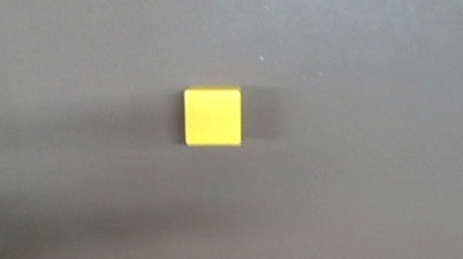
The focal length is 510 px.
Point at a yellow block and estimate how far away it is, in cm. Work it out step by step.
Pixel: (212, 107)
Edge pixels: (212, 87), (212, 144)
Span in the image = 144 - 87 = 57 px
Actual span ≈ 5.2 cm
Distance from the camera = focal length * actual span / span in the image = 510 * 5.2 / 57 = 46.5 cm
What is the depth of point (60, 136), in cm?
51.7
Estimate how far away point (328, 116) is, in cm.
50.1
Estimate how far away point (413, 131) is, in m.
0.50
